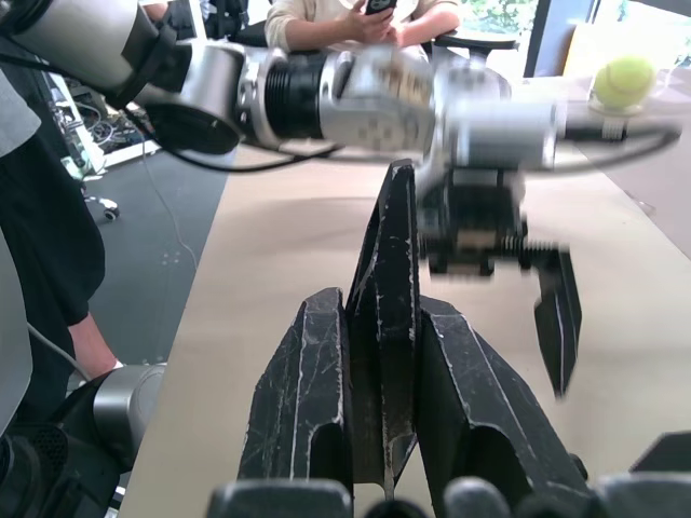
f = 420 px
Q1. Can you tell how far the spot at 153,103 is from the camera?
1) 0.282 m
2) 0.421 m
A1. 1

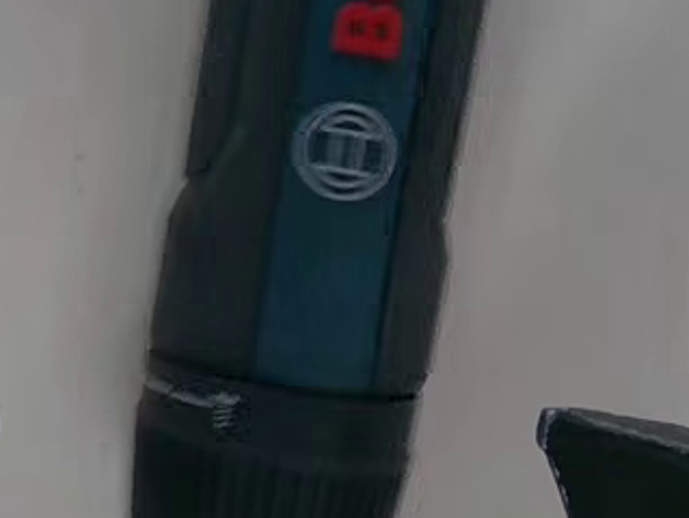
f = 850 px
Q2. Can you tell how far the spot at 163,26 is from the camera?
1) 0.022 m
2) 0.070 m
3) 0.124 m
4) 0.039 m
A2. 3

